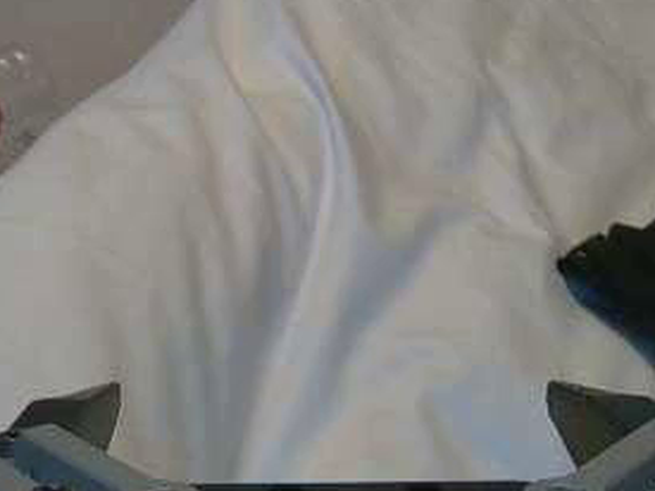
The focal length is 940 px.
Tell me the distance from the viewpoint to pixel [17, 237]. In mm, please.
356
Please verify whether the lens is less than 1000 millimeters from pixel [348, 41]. Return a boolean.
true
What depth would a depth sensor at the camera report for pixel [282, 120], in mm?
515
Check: pixel [170, 237] nearer than 300 millimeters to camera? Return a boolean.
false
When you look at this picture and think about how far things are from the camera, which would you say is nearer, pixel [322, 156] or pixel [236, 44]?
pixel [322, 156]
